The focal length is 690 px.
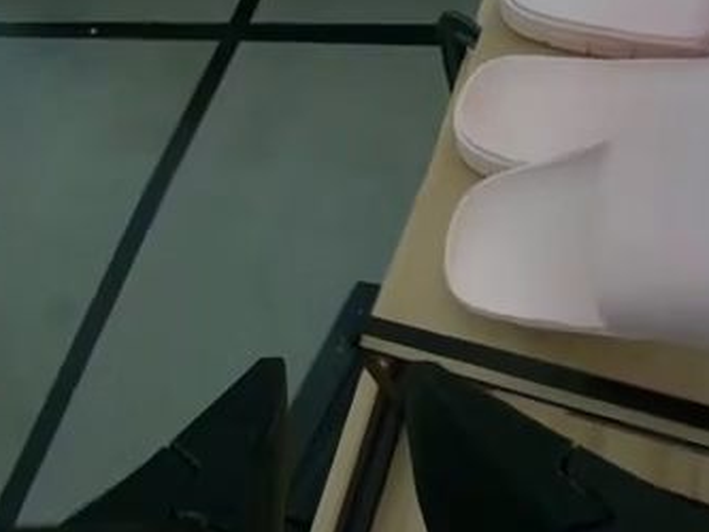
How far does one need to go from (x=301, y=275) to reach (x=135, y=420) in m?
0.491

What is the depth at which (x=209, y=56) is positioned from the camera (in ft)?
6.570

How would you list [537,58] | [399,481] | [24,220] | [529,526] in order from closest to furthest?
[529,526] < [537,58] < [399,481] < [24,220]

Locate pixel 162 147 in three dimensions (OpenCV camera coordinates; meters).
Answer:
(-0.532, -0.327, 1.870)

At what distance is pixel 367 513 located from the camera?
18.76 inches

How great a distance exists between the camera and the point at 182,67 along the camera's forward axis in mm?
2010

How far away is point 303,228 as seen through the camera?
63.72 inches

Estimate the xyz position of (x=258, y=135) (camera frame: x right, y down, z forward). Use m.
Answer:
(-0.255, -0.343, 1.801)

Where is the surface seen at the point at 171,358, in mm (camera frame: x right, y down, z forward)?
(-419, 211, 1536)

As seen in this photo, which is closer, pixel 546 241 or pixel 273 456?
pixel 273 456

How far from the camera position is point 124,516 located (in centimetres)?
5.8

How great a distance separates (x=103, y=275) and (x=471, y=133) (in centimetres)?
148.1

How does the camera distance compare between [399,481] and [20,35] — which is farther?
[20,35]

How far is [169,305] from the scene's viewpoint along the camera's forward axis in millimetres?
1611

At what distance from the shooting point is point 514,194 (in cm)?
37.3

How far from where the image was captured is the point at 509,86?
41.4 cm

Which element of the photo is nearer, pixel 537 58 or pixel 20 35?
pixel 537 58

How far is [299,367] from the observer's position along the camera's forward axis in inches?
56.94

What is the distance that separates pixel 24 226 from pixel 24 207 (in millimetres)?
72

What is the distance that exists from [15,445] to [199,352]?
19.36 inches

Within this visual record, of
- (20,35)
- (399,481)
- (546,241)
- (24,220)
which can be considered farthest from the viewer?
(20,35)

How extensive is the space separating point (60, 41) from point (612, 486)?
2.516 meters

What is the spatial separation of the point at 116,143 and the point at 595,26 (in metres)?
1.731
